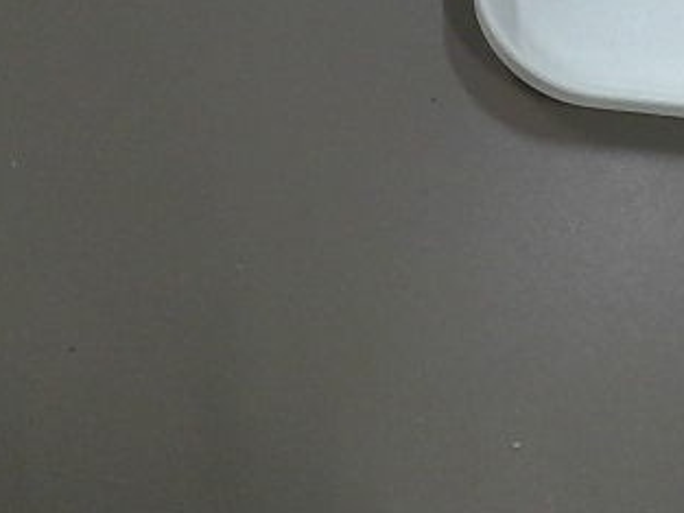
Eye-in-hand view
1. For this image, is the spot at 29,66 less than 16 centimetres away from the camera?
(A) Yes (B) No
(B) No
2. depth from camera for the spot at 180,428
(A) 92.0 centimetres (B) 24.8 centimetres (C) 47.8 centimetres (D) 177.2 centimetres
(B) 24.8 centimetres
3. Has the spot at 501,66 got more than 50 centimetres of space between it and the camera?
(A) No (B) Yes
(A) No
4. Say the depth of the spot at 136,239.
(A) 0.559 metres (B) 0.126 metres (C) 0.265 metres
(C) 0.265 metres
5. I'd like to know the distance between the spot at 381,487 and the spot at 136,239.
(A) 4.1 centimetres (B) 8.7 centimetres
(B) 8.7 centimetres
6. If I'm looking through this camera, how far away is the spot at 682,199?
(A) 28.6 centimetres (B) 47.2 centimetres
(A) 28.6 centimetres
